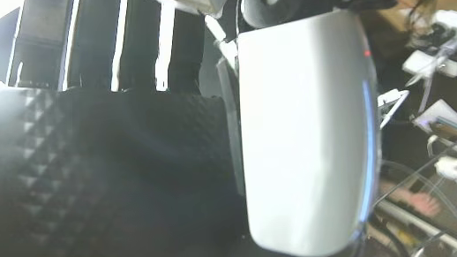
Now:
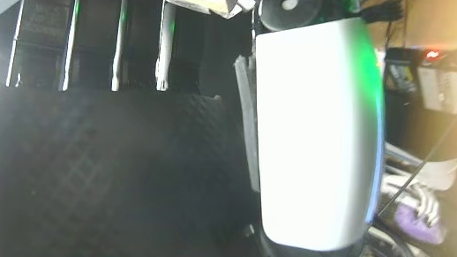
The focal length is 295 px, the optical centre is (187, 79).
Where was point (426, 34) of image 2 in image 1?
out of view
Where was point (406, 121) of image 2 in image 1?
out of view
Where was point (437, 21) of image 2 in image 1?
out of view
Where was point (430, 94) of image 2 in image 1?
out of view
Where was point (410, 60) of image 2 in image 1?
out of view
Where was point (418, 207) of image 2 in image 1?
out of view
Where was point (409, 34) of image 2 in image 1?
out of view
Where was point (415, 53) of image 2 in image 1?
out of view
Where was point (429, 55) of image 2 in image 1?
out of view
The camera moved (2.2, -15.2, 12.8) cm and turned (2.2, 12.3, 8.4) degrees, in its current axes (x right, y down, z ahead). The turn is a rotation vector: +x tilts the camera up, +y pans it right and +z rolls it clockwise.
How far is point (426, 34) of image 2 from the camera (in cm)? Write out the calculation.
Same point in image 1: out of view, so can't triangulate
Depth ≈ 66.0 cm
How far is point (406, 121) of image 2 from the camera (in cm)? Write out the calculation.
Same point in image 1: out of view, so can't triangulate
Depth ≈ 84.2 cm
